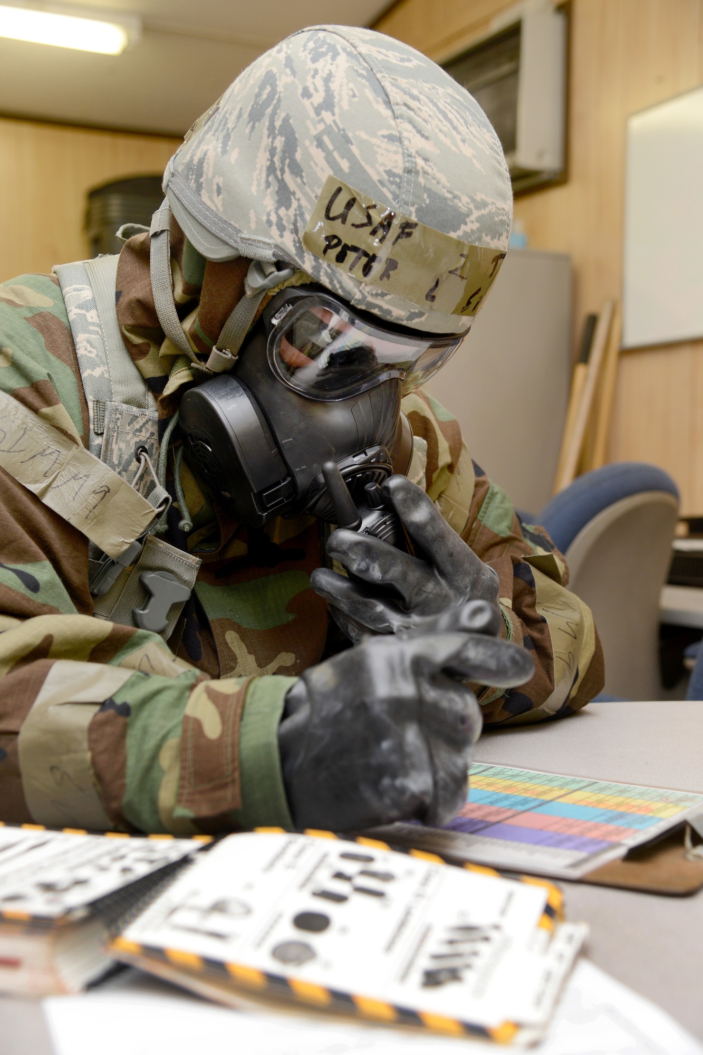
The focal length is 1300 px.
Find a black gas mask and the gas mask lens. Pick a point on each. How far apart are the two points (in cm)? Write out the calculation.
Black gas mask: at (308, 408), depth ≈ 105.6 cm
Gas mask lens: at (348, 350), depth ≈ 105.0 cm
Difference across the image ≈ 5.7 cm
Depth difference = 105.6 − 105.0 = 0.6 cm
Straight-line distance = √(difference across the image² + depth difference²) = √(5.7² + 0.6²) = 5.7 cm
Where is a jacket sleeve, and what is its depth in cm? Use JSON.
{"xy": [516, 574], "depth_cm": 126.5}
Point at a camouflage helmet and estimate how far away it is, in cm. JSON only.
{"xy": [350, 177], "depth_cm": 100.0}
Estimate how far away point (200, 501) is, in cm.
112.5
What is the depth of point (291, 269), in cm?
103.1
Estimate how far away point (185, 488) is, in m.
1.123
